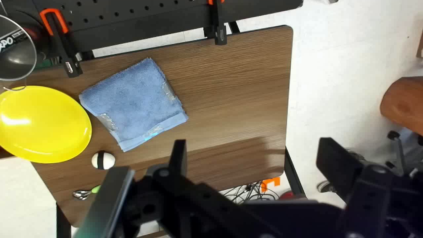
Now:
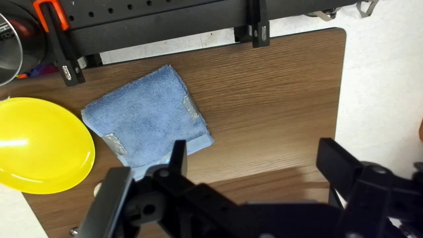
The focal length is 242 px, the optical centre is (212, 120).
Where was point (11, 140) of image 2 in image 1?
[22, 120]
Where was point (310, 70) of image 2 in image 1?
[265, 60]
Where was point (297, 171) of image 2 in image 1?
[258, 140]
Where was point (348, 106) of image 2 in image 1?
[317, 85]
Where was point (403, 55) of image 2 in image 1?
[367, 38]
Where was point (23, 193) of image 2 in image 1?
[33, 163]
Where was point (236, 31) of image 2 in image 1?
[205, 28]
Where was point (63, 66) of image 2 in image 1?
[66, 62]
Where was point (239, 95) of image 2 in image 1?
[208, 80]
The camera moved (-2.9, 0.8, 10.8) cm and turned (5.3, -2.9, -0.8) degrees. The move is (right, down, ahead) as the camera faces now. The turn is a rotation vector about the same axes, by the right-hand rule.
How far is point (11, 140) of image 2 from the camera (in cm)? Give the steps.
Same point in image 1: (22, 120)
Lens distortion: small
Corrected for the turn = (22, 120) rotated by (-5.3, 2.9, 0.8) degrees = (40, 140)
Parallax in x = 40 - 11 = 29 px
Pixels from centre = 40 - 212 = -172 px
Depth = (focal length * move right - pixels from centre * move ahead) / parallax = (242 * (-2.9) - (-172) * 10.8) / 29 = (-701.8 - (-1857.6)) / 29 = 1155.8 / 29 = 39.9 cm
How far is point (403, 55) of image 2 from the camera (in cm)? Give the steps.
Same point in image 1: (367, 38)
Lens distortion: small
Corrected for the turn = (367, 38) rotated by (-5.3, 2.9, 0.8) degrees = (381, 62)
Parallax in x = 381 - 403 = -22 px
Pixels from centre = 381 - 212 = 169 px
Depth = (focal length * move right - pixels from centre * move ahead) / parallax = (242 * (-2.9) - 169 * 10.8) / (-22) = (-701.8 - 1825.2) / (-22) = -2527 / (-22) = 114.9 cm
